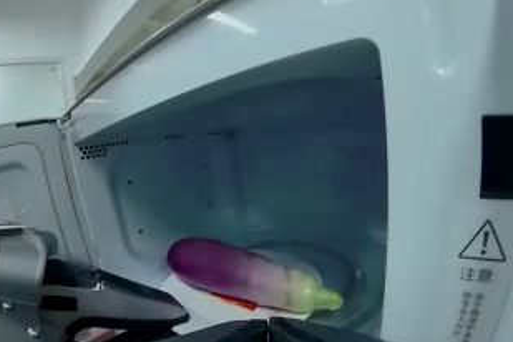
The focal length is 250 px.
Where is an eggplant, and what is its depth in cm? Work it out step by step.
Position in the image: (210, 266)
Edges: (247, 302), (262, 256)
Size in pixels = sqrt((262 - 247)^2 + (302 - 256)^2) = 48 px
Physical size: about 4.2 cm
Depth = focal length * physical size / size in pixels = 250 * 4.2 / 48 = 21.9 cm
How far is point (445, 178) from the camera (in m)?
0.063
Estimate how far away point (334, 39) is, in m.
0.069
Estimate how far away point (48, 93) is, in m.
2.321
